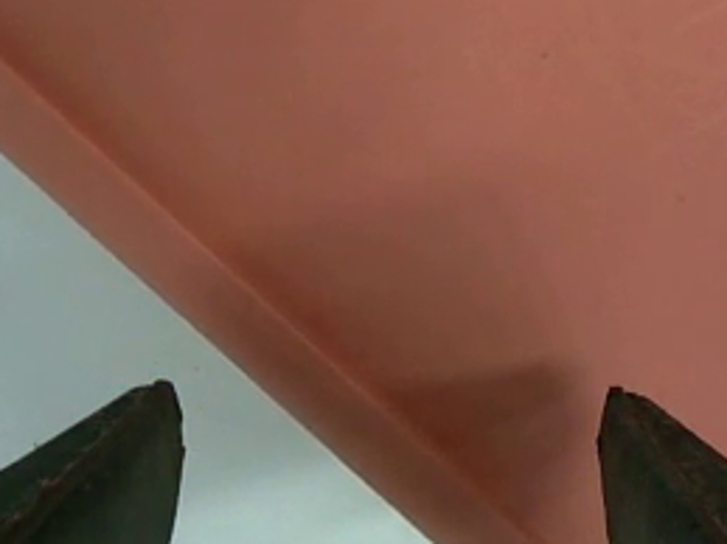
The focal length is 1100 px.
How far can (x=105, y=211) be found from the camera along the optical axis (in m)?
0.16

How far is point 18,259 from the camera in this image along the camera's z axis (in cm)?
31.8

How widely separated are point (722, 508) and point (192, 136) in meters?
0.09

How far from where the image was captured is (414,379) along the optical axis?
0.540ft

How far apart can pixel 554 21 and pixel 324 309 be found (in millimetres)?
53

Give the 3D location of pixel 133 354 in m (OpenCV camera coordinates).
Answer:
(-0.066, 0.024, 0.322)

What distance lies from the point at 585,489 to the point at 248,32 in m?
0.08

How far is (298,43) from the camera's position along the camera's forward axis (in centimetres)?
15.3

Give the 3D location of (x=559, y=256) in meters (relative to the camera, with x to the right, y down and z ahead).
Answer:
(0.029, -0.002, 0.158)

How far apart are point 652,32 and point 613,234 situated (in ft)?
0.10

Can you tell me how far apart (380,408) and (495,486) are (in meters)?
0.02

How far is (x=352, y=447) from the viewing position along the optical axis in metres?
0.17

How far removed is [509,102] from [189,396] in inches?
7.66

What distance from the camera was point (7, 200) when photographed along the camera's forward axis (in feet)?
1.03

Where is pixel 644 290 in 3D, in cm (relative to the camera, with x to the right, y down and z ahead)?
(4.1, 0.3, 15.8)

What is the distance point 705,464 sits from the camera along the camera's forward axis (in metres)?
0.11

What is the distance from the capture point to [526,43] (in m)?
0.15

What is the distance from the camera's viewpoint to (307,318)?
0.536 feet
